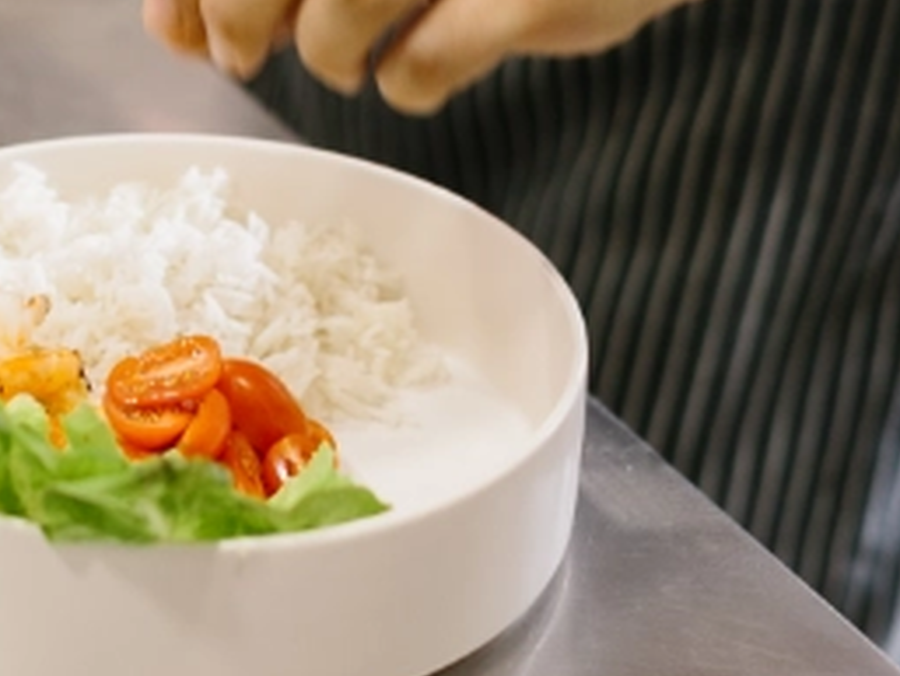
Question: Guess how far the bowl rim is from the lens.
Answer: Its depth is about 29.8 inches.

